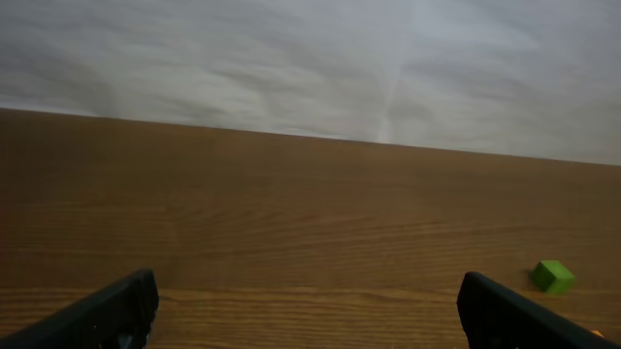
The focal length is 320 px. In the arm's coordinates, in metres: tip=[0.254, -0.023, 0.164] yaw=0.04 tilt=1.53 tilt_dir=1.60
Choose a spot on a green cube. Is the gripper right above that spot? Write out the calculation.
Green cube: pixel (553, 276)
Where the gripper would land: below the picture
Offset right in the picture ≈ 0.303 m
Offset up in the picture ≈ 0.194 m
Picture right, in the arm's axes = (cos(yaw), sin(yaw)) = (cos(0.04), sin(0.04)) = (0.999, 0.040)
Picture up, in the arm's axes = (-sin(yaw), cos(yaw)) = (-0.040, 0.999)
Move = offset right × picture right + offset up × picture up = 0.303 × (0.999, 0.040) + 0.194 × (-0.040, 0.999) = (0.295, 0.206) m
New position = tip + move = (0.254, -0.023) + (0.295, 0.206) = (0.549, 0.183) m
Length of the move = √(0.295² + 0.206²) = 0.360 m
Lined up (within 0.02 m)? 0.360 ≥ 0.02, so no
